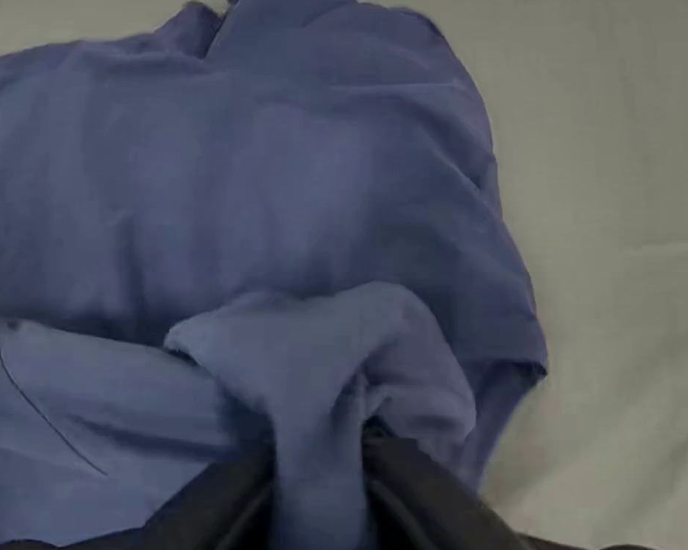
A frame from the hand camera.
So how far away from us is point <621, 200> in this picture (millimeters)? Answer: Roughly 213 millimeters.
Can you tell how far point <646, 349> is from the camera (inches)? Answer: Roughly 7.0 inches.
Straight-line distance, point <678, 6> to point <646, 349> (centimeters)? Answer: Roughly 44.9 centimeters.
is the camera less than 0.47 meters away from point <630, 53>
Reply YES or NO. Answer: YES.
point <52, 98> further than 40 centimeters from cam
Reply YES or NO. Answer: NO.
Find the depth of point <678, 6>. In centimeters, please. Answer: Roughly 32.2 centimeters.
